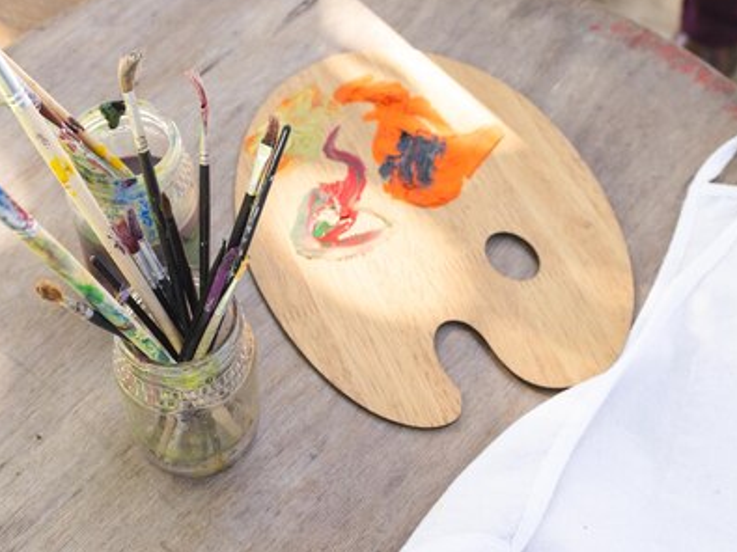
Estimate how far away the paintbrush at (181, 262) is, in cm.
65.3
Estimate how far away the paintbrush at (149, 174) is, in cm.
64.1
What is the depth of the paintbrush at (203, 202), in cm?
68.1
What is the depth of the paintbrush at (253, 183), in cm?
65.2
